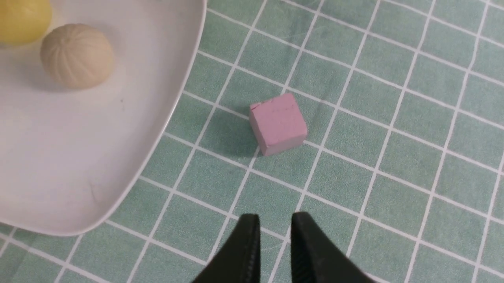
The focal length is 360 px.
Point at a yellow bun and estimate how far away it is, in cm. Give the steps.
Position in the image: (76, 50)
Opposite edges: (77, 24), (77, 88)
Size in pixels = 88 − 24 = 64 px
True size ≈ 4.9 cm
Distance from the camera = focal length × true size / size in pixels = 360 × 4.9 / 64 = 27.6 cm
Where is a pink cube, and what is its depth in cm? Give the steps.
Position in the image: (277, 121)
Opposite edges: (254, 132), (302, 116)
Size in pixels = √((302 − 254)² + (132 − 116)²) = 51 px
True size ≈ 4.0 cm
Distance from the camera = focal length × true size / size in pixels = 360 × 4.0 / 51 = 28.2 cm
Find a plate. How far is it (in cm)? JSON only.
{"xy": [81, 136], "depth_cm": 29.1}
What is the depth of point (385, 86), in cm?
32.5
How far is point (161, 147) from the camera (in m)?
0.30
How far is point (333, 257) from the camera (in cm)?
8.6
